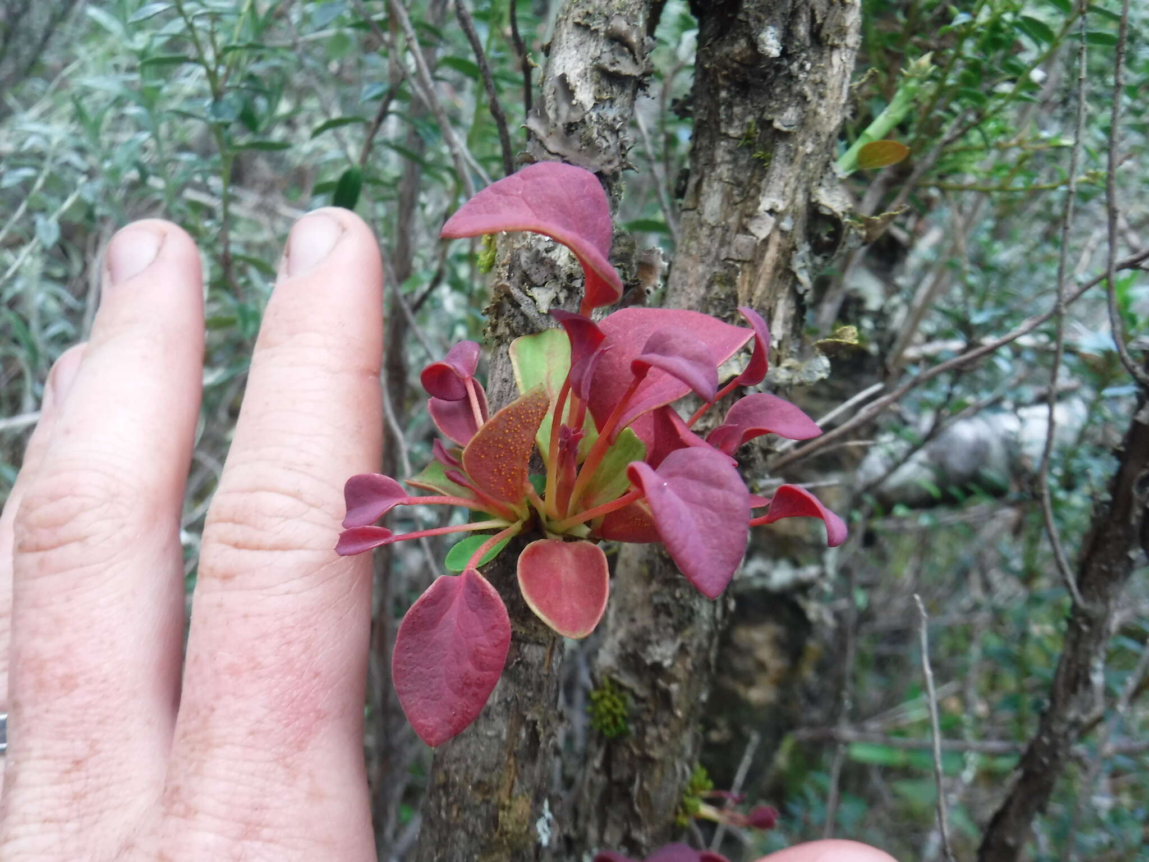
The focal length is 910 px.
How wide do my fingers need to spread to hold the green leaf @ 548,375?
0.8cm
I'm wondering how far the green leaf @ 548,375 is from the narrow green leaf @ 615,469.
1.8cm
